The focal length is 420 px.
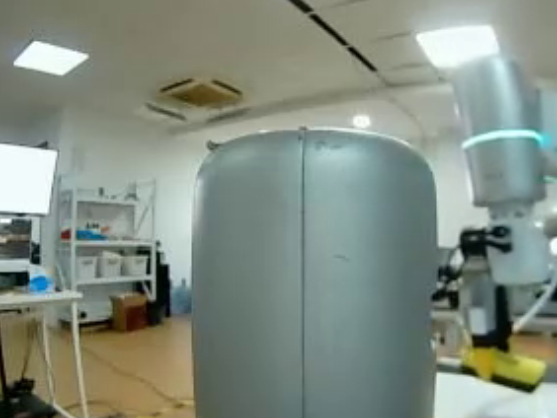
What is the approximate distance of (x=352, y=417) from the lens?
6.6 centimetres

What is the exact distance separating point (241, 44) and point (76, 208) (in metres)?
2.404

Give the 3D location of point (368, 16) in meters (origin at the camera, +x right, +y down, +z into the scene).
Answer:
(0.614, -1.415, 2.769)

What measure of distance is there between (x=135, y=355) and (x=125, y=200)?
6.954 ft

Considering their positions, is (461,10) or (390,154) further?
(461,10)

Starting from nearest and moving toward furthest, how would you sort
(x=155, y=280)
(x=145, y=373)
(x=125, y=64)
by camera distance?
(x=145, y=373)
(x=125, y=64)
(x=155, y=280)

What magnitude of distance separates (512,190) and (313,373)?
16.96 inches

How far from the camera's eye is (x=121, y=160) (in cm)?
501.6

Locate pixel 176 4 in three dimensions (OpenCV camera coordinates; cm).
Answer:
(-74.4, -145.4, 266.3)

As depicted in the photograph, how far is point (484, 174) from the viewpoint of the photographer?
1.434 ft

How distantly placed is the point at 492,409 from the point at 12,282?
2.096 metres

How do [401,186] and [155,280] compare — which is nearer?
[401,186]

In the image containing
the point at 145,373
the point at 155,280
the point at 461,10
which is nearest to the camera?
the point at 461,10

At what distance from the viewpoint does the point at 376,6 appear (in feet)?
8.633

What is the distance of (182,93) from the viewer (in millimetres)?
4346

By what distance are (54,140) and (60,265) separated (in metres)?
1.470

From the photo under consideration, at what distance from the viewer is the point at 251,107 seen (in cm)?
487.6

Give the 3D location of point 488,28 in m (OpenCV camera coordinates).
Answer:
(1.511, -1.393, 2.628)

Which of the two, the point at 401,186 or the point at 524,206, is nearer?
the point at 401,186

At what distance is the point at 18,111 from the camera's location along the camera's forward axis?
4401 mm

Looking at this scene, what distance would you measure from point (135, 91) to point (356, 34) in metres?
2.464

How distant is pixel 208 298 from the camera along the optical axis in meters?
0.077

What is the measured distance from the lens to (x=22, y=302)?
59.74 inches
